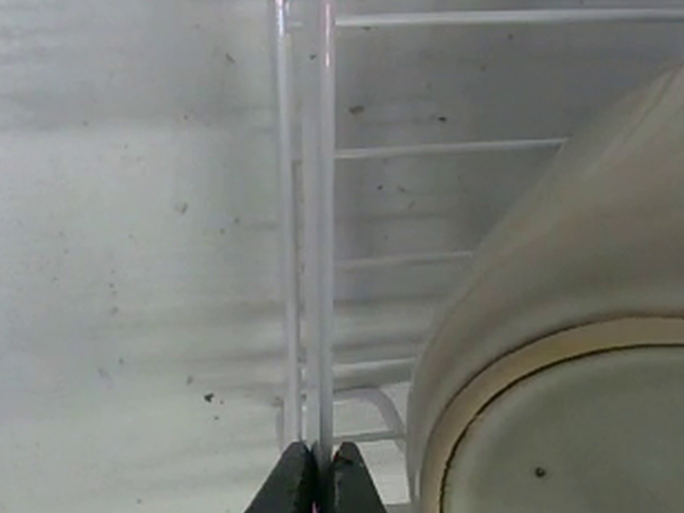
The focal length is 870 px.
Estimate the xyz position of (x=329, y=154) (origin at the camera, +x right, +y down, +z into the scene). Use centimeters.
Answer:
(-0.3, -2.4, 21.7)

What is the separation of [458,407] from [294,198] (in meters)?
0.093

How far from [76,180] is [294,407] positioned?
0.310 ft

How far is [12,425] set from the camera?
0.814ft

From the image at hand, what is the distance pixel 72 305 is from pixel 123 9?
0.079 m

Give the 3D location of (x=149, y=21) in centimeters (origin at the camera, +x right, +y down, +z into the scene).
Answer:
(-4.2, -5.1, 19.9)

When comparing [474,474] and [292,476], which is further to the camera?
[474,474]

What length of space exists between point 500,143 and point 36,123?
114 mm

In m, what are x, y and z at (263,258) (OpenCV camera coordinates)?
(-0.021, 0.001, 0.235)

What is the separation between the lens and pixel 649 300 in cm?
12.3

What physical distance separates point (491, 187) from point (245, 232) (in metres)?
0.067

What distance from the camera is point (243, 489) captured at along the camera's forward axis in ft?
0.912

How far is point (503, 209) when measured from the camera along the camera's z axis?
240 mm

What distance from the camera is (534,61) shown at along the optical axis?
0.219 meters

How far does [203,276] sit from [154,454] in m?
0.065

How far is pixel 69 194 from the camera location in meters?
0.216

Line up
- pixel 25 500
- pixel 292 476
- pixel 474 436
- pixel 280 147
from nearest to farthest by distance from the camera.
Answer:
pixel 292 476 < pixel 474 436 < pixel 280 147 < pixel 25 500

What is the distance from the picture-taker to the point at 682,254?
0.122m

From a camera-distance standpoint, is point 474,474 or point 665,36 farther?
point 665,36

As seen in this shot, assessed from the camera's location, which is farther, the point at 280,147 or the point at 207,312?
the point at 207,312

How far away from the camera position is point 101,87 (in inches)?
8.06

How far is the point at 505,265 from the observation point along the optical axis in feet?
0.469

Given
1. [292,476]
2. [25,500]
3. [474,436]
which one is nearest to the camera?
[292,476]
